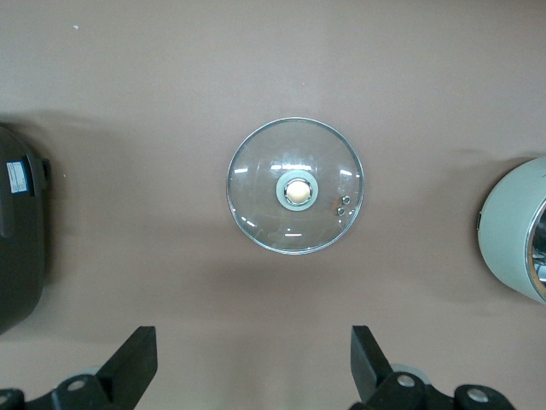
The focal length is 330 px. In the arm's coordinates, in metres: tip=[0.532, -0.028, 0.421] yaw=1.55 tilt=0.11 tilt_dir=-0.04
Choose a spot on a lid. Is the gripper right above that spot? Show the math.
Lid: at (264, 206)
Going straight down, the gripper lands at: (270, 195)
Offset right in the picture ≈ -0.010 m
Offset up in the picture ≈ -0.018 m
Picture right, in the arm's axes = (cos(yaw), sin(yaw)) = (cos(1.55), sin(1.55)) = (0.021, 1.000)
Picture up, in the arm's axes = (-sin(yaw), cos(yaw)) = (-1.000, 0.021)
Move = offset right × picture right + offset up × picture up = -0.010 × (0.021, 1.000) + (-0.018) × (-1.000, 0.021) = (0.018, -0.010) m
Target = tip + move = (0.532, -0.028) + (0.018, -0.010) = (0.550, -0.038) m
Length of the move = √(0.018² + (-0.010)²) = 0.021 m
Lined up (within 0.02 m)? 0.021 ≥ 0.02, so no
